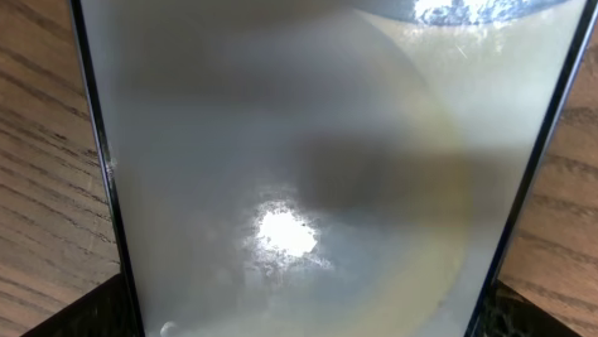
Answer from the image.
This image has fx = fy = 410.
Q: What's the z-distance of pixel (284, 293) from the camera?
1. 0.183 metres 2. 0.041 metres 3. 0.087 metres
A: 3.
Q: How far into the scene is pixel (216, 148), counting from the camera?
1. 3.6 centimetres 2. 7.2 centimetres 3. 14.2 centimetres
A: 2.
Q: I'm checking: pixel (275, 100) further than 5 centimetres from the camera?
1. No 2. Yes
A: 2.
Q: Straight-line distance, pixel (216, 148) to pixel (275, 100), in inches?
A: 0.5 inches
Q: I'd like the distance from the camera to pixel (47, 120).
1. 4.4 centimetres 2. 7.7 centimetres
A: 2.
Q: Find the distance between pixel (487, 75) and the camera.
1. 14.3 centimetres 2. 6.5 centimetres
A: 2.
